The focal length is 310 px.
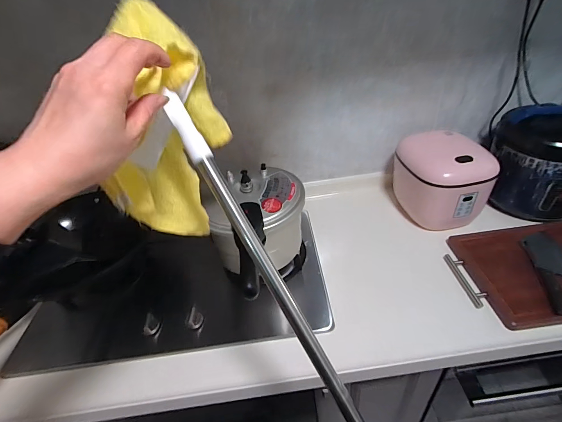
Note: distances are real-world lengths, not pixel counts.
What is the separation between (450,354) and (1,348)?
3.411ft

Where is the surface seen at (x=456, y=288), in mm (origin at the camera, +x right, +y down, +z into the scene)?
(415, 182, 732)

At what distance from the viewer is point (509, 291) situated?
2.197 ft

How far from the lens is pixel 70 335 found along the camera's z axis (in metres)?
0.83

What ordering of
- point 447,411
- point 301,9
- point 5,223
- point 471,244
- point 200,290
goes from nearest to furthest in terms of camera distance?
point 5,223
point 301,9
point 471,244
point 200,290
point 447,411

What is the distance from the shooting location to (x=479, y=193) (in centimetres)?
76.6

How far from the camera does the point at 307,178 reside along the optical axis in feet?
3.31

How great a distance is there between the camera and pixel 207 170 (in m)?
0.34

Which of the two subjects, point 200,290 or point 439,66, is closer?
point 439,66

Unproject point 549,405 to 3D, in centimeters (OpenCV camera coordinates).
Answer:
(109.1, 79.2, 126.0)

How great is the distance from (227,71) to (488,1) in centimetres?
65.8

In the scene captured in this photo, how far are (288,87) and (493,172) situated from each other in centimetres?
55.7

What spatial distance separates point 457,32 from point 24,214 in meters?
0.95

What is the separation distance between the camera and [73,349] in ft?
2.72

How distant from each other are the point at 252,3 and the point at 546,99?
891 mm

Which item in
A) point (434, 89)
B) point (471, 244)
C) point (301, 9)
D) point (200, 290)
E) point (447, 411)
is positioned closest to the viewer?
point (301, 9)

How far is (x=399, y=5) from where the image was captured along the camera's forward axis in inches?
28.77

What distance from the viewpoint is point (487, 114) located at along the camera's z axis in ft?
2.96

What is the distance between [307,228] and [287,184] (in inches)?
9.61

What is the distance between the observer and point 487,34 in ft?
2.56

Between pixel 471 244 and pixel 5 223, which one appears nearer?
pixel 5 223

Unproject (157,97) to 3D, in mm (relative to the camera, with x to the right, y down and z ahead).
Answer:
(-104, -96, 267)

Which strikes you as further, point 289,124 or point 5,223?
point 289,124
